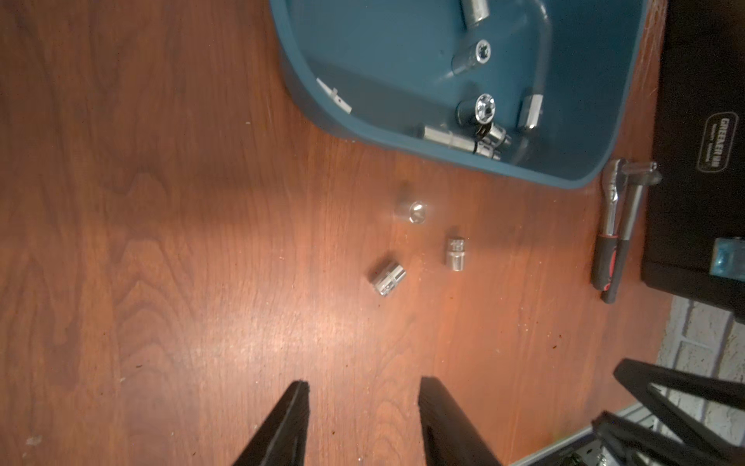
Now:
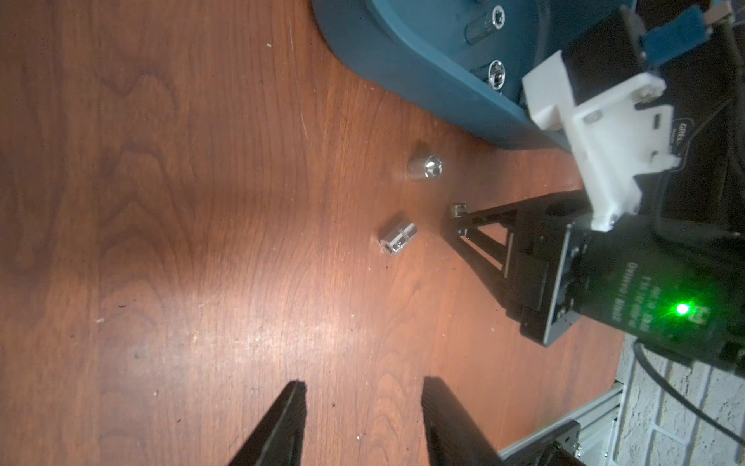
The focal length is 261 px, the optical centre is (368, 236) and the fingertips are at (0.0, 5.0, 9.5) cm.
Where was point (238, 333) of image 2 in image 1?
[239, 378]
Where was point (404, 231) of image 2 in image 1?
[392, 274]
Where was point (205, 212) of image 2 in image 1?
[202, 280]
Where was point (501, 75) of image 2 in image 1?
[491, 108]
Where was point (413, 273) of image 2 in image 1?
[406, 307]
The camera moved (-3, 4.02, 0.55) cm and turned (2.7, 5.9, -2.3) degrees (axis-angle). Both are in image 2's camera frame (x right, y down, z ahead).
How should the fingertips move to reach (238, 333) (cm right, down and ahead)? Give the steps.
Match in image 1: (239, 378)
Lens distortion: small, but non-square pixels can throw off triangulation
Depth ≈ 15.9 cm
Right of the camera ≈ -7.9 cm
Down from the camera ≈ 5.5 cm
Offset = (right, down, depth) - fingertips = (-7.9, 5.5, 15.9) - (0.0, 5.0, 9.5) = (-7.9, 0.5, 6.4) cm
If I closed now, would that point be between the fingertips? no
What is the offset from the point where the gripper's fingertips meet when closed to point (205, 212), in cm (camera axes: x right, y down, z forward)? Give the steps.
Match in image 1: (202, 280)
Lens distortion: small
With the camera's turn undone = (202, 280) rotated by (-2.7, -5.9, 2.3) degrees = (158, 289)
Shift in y = 289 - 212 = 77 px
Pixels from centre = 289 - 236 = 53 px
Depth = (focal length · move down - pixels from centre · move ahead) / shift = (261 · 4.02 - 53 · 0.55) / 77 = (1049.22 - 29.15) / 77 = 1020.07 / 77 = 13.2 cm
Right of the camera = (x - centre x) · depth / focal length = (205 - 368) · 13.2 / 261 = -8.2 cm
Down from the camera = (y - centre y) · depth / focal length = (212 - 236) · 13.2 / 261 = -1.2 cm
Offset = (right, down, depth) - fingertips = (-8.2, -1.2, 13.2) - (0.0, 5.0, 9.5) = (-8.2, -6.2, 3.7) cm
If I closed now, would that point be between the fingertips? no
